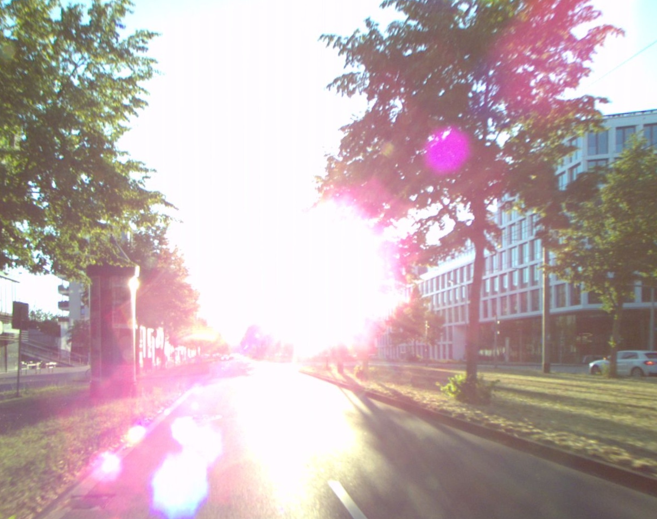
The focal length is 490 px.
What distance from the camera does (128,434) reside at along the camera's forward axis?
8179 millimetres

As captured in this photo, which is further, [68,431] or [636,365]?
[636,365]

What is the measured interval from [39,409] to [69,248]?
193 inches

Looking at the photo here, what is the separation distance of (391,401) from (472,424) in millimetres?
4555

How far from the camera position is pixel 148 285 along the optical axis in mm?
27629

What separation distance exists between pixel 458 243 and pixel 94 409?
10.1 m

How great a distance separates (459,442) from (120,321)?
1090cm

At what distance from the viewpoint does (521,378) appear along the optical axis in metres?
25.6

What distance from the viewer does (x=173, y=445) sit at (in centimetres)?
803

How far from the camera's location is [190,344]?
56326 mm

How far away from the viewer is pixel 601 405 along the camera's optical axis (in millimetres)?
13505

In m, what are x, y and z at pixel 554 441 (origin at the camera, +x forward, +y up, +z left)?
(7.77, -2.76, -3.28)

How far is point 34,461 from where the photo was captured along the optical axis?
594 cm

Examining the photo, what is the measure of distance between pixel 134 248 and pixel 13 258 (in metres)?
19.4

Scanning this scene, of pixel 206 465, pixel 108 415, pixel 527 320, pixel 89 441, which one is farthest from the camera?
pixel 527 320

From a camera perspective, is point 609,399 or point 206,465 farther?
point 609,399

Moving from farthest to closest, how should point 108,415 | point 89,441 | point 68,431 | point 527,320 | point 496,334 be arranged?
1. point 527,320
2. point 496,334
3. point 108,415
4. point 68,431
5. point 89,441

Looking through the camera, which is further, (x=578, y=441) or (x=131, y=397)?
(x=131, y=397)

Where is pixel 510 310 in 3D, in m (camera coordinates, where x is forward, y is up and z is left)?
(79.09, -8.14, -25.58)

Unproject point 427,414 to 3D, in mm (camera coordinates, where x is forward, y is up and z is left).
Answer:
(11244, -3490, -2125)

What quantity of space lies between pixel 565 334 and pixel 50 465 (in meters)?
65.0

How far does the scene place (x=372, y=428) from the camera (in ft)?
33.2

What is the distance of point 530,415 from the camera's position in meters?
11.1
